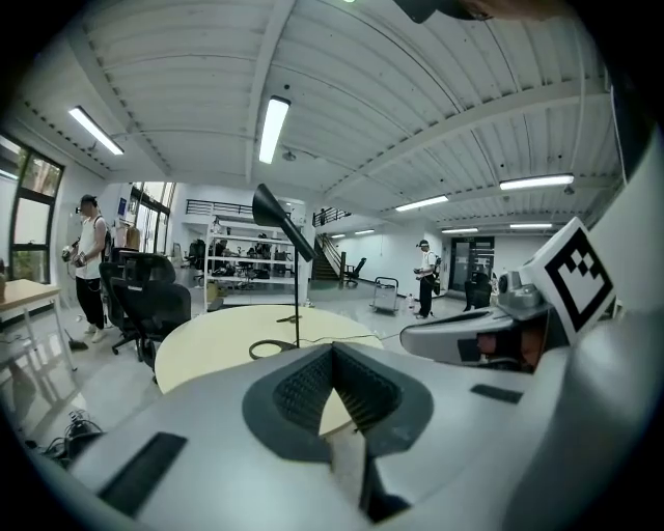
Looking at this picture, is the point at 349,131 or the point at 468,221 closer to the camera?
the point at 349,131

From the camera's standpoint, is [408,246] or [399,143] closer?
[399,143]

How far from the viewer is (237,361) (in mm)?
468

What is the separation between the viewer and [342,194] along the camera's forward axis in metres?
4.048

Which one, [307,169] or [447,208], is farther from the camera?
[447,208]

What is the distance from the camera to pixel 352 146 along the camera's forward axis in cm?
212.0

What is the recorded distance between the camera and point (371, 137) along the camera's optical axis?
1855mm

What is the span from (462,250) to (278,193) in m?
7.025

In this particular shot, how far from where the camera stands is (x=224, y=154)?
7.164ft

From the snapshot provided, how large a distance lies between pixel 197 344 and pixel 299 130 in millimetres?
2612

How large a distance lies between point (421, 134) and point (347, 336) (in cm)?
250.9

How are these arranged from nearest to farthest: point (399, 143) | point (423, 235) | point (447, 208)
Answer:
point (399, 143)
point (447, 208)
point (423, 235)

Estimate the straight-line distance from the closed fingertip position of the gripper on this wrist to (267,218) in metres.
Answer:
0.514

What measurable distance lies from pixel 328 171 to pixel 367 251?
374.8cm

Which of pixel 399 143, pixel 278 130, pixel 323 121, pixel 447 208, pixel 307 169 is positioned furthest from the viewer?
pixel 447 208

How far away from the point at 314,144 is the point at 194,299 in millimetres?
3966

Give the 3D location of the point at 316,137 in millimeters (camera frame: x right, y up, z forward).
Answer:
(-220, 1932, 1950)

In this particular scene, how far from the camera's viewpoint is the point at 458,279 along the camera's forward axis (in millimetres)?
5474

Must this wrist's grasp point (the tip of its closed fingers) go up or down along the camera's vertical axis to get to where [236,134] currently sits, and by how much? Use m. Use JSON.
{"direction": "up", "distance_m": 2.061}

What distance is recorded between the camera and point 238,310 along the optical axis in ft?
3.089

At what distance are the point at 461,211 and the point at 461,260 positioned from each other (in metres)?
2.543

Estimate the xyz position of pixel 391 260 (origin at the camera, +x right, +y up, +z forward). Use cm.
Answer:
(220.0, 20.5, 554.5)

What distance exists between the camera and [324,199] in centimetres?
405.8

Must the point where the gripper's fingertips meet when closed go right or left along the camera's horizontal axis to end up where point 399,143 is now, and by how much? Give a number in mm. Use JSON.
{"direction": "right", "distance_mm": 1000}

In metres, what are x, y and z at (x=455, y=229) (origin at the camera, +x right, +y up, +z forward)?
(4.442, 1.316, 4.682)

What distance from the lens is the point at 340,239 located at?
22.309ft

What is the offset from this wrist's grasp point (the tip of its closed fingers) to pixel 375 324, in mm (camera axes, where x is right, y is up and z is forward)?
(840, -1079, 2799)
